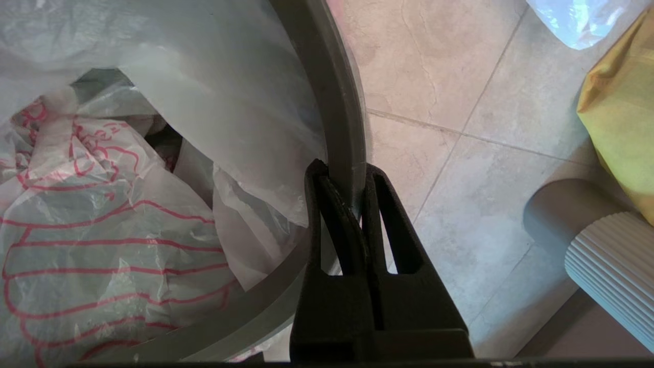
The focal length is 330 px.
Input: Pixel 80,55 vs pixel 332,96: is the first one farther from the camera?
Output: yes
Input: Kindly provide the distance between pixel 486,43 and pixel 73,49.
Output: 41.3 cm
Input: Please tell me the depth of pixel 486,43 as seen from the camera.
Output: 40.0 cm
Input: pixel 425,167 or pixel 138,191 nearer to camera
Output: pixel 138,191
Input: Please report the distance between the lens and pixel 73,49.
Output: 16.7 cm
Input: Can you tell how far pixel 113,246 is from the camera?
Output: 18.0 cm
